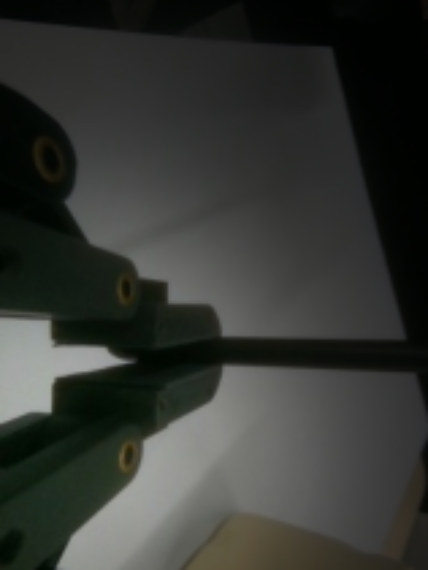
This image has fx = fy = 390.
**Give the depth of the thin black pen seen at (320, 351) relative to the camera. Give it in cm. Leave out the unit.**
7.8

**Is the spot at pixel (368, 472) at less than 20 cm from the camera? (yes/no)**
No.

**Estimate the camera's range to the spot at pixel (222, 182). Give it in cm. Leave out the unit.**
28.1

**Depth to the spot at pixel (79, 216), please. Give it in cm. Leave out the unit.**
19.9

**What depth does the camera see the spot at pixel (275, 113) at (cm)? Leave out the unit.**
34.4

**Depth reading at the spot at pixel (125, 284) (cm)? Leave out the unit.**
6.7

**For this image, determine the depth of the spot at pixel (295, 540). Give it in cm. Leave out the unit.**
19.7

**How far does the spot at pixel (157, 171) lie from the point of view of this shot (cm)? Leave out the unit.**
24.1

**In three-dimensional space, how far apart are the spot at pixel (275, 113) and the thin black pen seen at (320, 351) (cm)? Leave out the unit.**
31.2

